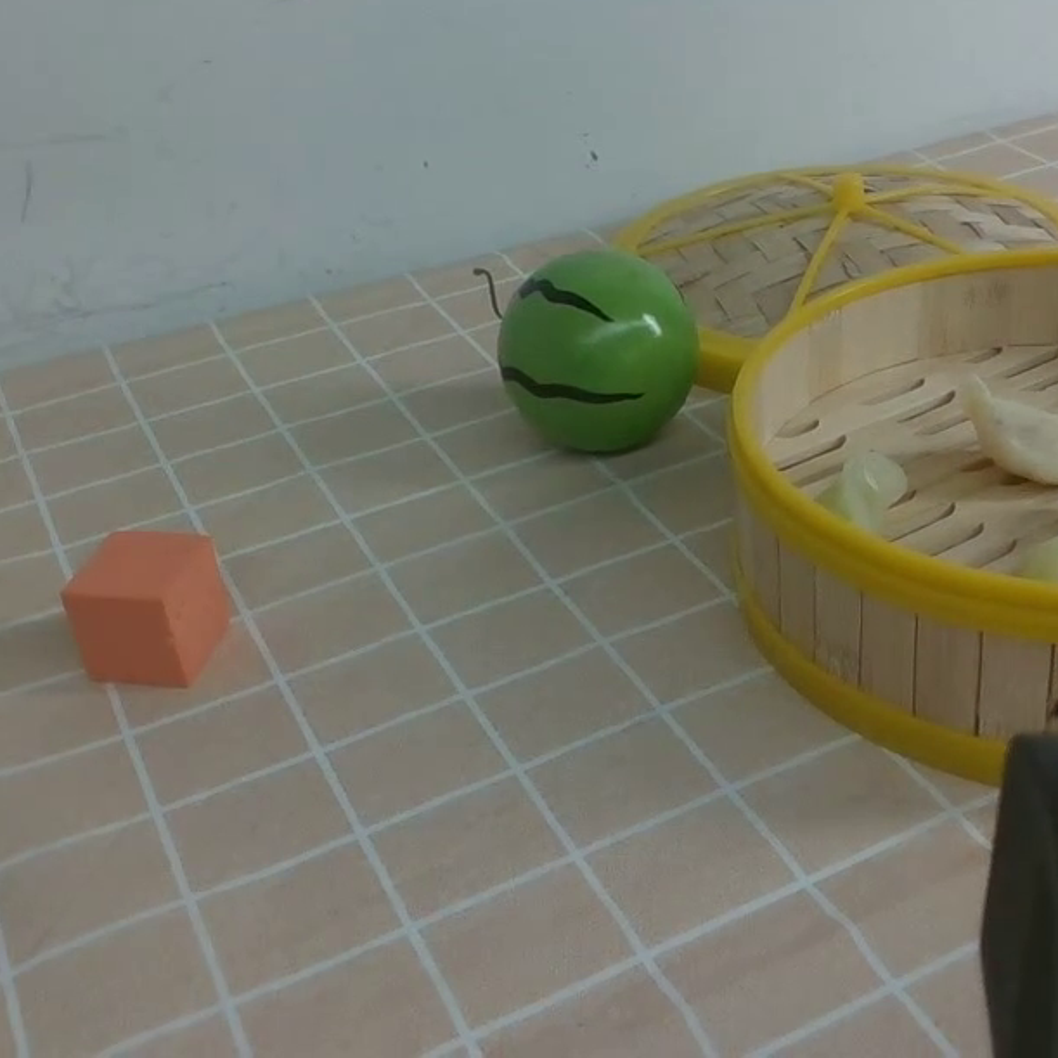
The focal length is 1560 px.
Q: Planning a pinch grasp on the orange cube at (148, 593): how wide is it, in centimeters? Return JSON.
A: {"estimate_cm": 5.2}
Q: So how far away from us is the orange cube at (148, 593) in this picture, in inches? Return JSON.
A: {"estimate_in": 18.9}
